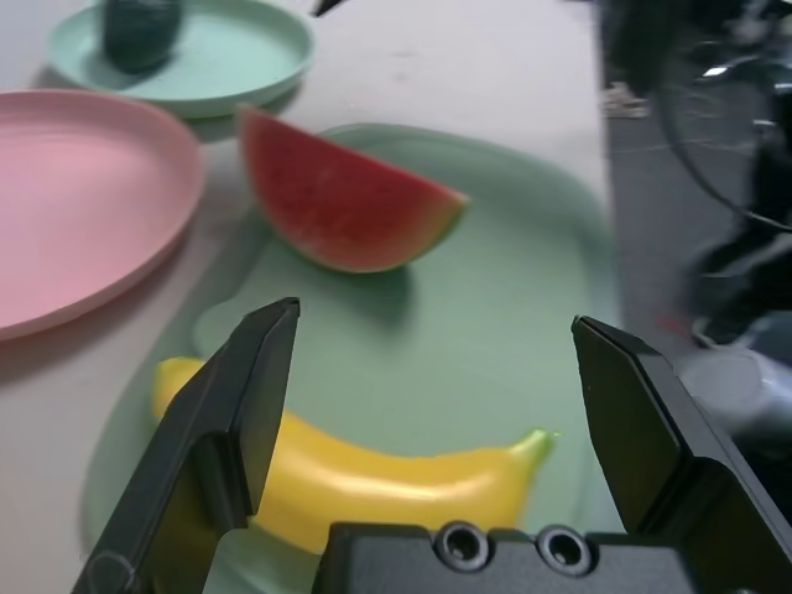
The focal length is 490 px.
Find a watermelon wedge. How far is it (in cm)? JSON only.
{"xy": [350, 210], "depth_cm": 23.3}
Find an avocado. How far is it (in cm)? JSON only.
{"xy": [141, 27], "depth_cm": 34.4}
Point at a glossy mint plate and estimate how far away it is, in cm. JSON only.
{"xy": [243, 50], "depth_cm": 40.6}
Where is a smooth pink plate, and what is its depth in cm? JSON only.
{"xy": [103, 172], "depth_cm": 29.3}
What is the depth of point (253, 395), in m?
0.090
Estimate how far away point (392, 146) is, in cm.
35.4
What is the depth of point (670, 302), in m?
1.355
